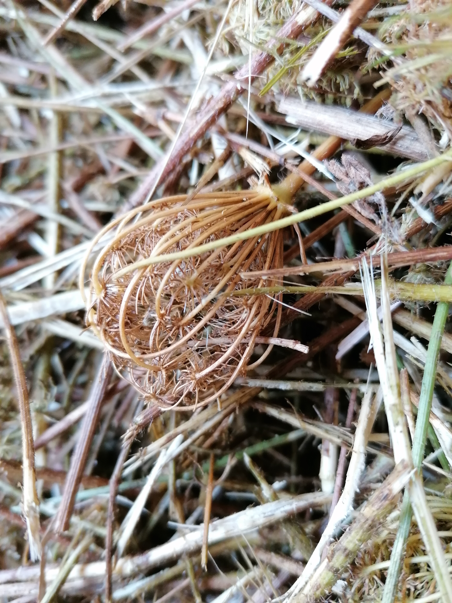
How far off is the reddish brown twig at pixel x=83, y=445 from whoever took this picture (mm)? Just the number.
102
Pixel x=48, y=454 — depth (mm)? Just the number.
116
Depth of pixel x=1, y=101 from the viewer (mm)? Just the number.
125
How far back from the lens is pixel x=52, y=373 (mm)? Just the number.
120
More than 200 mm between the camera and pixel x=108, y=100? Yes or no?
No.
how far is pixel x=108, y=100 from the reddish brown twig at pixel x=83, y=445 in real life
Answer in mm. Just the number.
70
